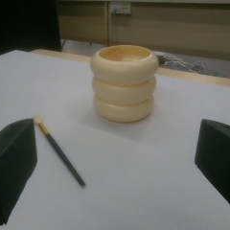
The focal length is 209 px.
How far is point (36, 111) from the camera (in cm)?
37.5
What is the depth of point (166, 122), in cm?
33.1
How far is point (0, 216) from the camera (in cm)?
7.0
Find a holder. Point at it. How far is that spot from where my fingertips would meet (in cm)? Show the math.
Where the fingertips would meet: at (112, 127), depth ≈ 11.2 cm
Holder: at (123, 83), depth ≈ 29.1 cm
Forward = object depth - fingertip depth = 29.1 - 11.2 = 17.9 cm
Right of the fingertips ≈ 3.0 cm
Down from the fingertips ≈ -5.0 cm
Total distance = √(forward² + right² + down²) = √(17.9² + 3.0² + (-5.0)²) = 18.8 cm
